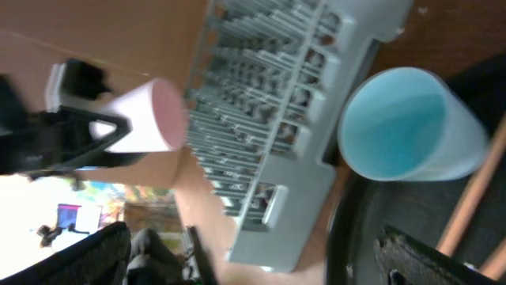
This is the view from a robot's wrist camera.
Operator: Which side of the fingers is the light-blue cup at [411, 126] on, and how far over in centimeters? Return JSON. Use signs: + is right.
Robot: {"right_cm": 14.2}
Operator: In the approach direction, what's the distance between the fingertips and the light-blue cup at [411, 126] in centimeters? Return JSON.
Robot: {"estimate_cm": 14.2}
